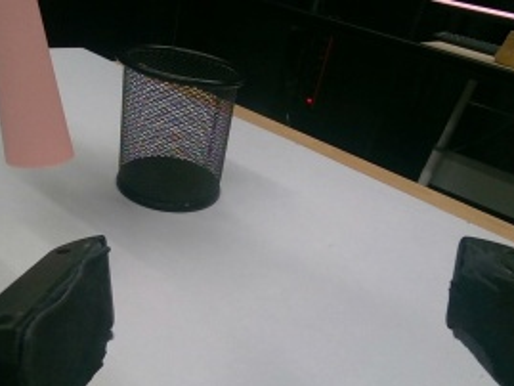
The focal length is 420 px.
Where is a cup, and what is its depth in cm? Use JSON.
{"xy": [174, 125], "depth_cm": 27.4}
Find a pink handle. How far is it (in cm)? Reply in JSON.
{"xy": [23, 86], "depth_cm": 17.5}
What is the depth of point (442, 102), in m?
1.52
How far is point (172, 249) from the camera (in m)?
0.27
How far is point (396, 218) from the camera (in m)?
0.38
